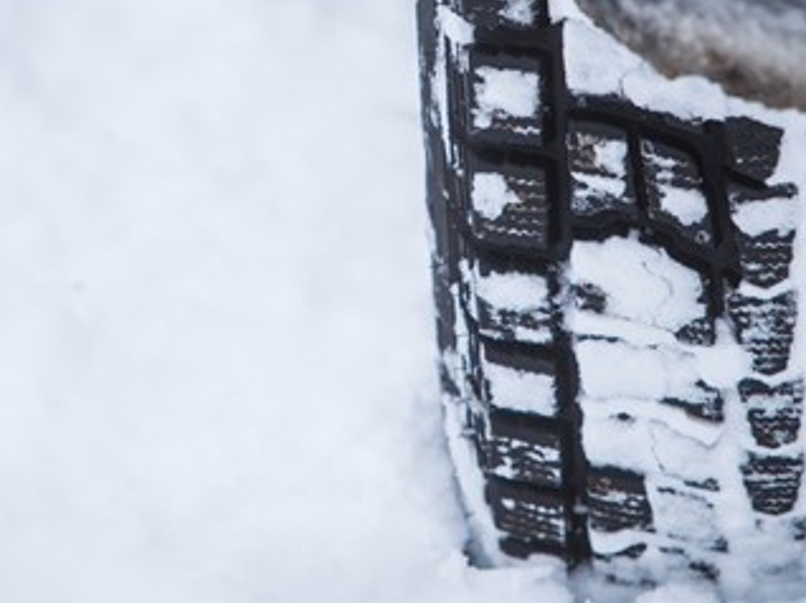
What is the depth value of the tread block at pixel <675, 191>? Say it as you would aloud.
Seventy-three centimetres.

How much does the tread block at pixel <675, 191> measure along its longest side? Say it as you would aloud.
Four centimetres.

